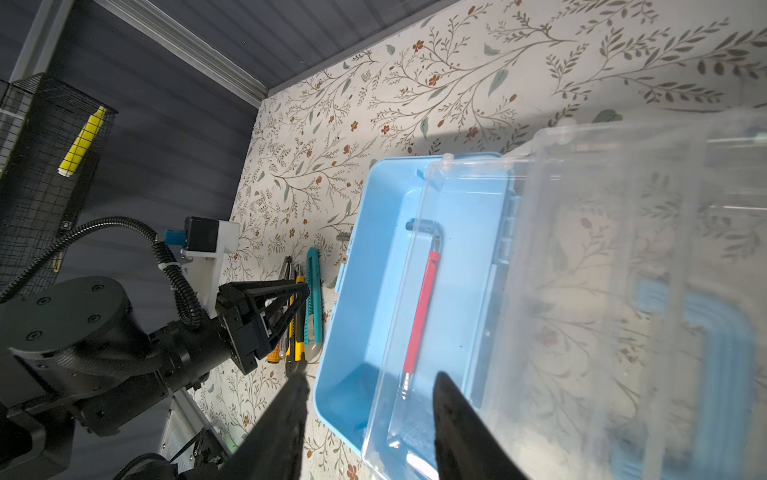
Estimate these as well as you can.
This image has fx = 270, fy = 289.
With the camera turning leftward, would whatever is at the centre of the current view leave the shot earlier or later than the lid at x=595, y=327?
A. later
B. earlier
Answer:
A.
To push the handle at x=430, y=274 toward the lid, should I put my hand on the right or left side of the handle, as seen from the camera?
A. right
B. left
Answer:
B.
